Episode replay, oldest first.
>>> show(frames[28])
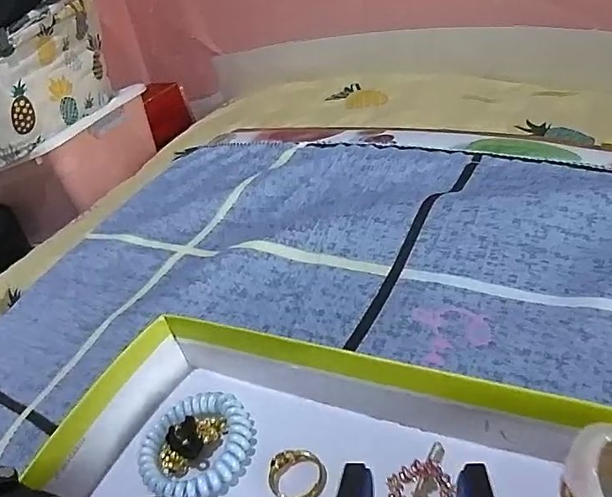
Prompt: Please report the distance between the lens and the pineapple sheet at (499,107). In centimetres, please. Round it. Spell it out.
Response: one hundred twelve centimetres

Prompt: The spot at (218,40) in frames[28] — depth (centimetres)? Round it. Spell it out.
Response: one hundred sixty-one centimetres

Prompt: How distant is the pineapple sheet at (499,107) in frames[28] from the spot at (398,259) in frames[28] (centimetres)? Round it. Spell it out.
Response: ninety-nine centimetres

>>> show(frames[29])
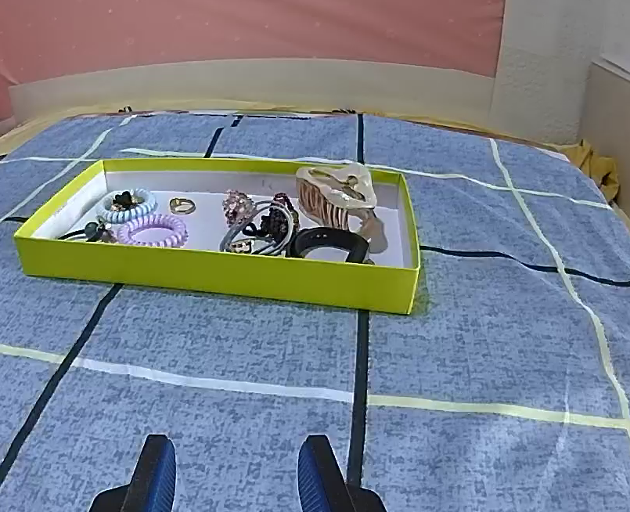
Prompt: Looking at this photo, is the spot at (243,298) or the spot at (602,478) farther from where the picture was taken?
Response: the spot at (243,298)

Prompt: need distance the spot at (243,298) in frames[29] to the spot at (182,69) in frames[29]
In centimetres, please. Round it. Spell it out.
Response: one hundred forty centimetres

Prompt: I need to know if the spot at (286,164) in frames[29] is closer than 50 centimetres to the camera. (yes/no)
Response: yes

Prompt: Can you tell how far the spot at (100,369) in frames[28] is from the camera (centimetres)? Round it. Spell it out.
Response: twenty-seven centimetres

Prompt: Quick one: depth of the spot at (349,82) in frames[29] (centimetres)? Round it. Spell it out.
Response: one hundred forty-six centimetres

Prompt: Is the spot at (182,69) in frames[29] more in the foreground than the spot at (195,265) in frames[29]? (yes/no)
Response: no

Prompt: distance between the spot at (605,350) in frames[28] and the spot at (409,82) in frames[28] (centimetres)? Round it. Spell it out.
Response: one hundred twenty-six centimetres

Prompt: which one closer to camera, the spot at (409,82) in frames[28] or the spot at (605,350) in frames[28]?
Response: the spot at (605,350) in frames[28]

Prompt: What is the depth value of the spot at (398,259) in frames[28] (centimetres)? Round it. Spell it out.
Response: twenty-eight centimetres

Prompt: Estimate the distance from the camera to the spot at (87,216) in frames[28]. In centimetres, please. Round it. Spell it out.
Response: one hundred eighteen centimetres

